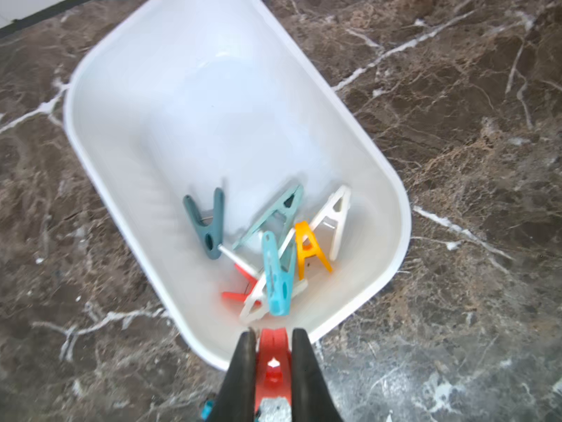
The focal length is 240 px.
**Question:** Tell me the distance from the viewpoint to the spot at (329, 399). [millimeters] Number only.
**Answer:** 63

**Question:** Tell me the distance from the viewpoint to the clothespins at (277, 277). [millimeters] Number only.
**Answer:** 171

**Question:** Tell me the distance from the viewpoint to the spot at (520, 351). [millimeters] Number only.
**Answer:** 195

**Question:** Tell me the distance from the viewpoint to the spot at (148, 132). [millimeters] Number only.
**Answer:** 225

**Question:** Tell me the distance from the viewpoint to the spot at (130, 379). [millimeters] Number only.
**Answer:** 215

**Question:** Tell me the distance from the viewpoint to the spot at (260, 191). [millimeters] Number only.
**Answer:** 217

